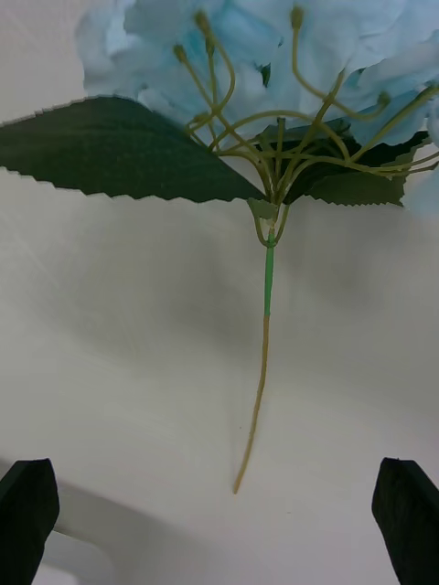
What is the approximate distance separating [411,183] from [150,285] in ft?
0.545

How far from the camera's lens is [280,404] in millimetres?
226

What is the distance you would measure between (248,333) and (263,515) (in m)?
0.127

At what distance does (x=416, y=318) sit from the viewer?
0.226 m

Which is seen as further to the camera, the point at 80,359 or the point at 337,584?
the point at 337,584

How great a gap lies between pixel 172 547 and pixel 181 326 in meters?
0.150

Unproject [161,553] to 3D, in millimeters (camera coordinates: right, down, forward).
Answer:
(-37, 173, 235)

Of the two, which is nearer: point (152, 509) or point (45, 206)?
point (45, 206)

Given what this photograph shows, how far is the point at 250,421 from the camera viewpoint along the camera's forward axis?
0.226 m

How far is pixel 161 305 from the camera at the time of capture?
8.28 inches

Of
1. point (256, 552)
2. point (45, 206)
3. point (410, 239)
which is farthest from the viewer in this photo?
point (256, 552)

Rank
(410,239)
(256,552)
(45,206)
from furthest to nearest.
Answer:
(256,552), (410,239), (45,206)

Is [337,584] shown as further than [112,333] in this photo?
Yes

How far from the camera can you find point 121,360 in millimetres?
213

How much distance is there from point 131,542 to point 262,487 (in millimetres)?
93

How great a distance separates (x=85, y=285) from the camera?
0.205 m

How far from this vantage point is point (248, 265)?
8.33 inches

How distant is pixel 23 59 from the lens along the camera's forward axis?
0.185 meters

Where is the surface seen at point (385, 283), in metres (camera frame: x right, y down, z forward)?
(0.104, -0.006, 0.221)

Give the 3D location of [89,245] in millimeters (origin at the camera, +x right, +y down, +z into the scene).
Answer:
(-72, -27, 202)

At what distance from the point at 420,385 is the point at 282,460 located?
103 millimetres

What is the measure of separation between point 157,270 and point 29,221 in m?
0.075

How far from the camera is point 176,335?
0.701ft
